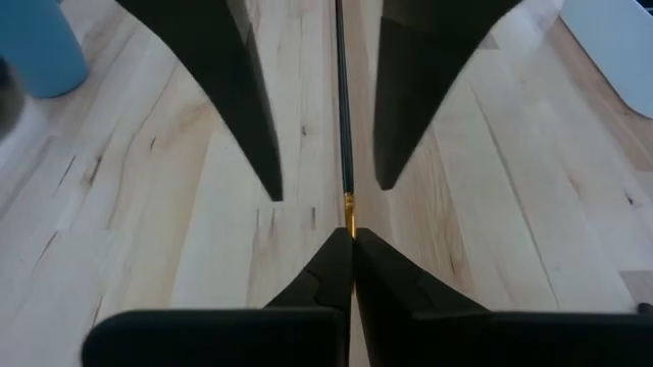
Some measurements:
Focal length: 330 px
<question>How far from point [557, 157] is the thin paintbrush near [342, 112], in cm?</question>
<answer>About 16.6 centimeters.</answer>
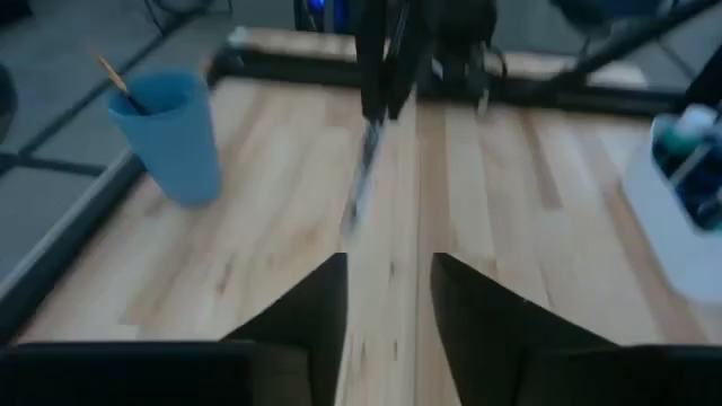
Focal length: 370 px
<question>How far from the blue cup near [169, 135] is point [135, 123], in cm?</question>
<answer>About 2.6 centimeters.</answer>
